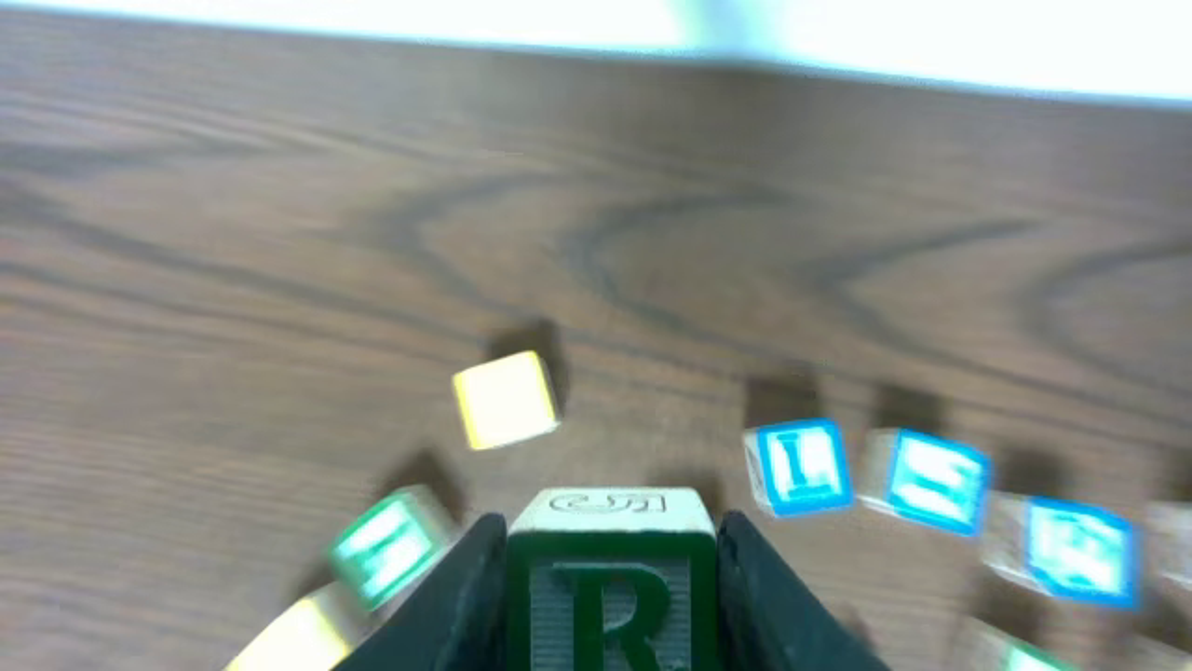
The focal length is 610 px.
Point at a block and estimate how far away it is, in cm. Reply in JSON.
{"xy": [609, 586], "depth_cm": 7.6}
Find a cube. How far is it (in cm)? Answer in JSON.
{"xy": [796, 463], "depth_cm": 22.5}
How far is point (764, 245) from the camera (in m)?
0.271
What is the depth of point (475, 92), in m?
0.290
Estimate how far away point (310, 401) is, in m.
0.267
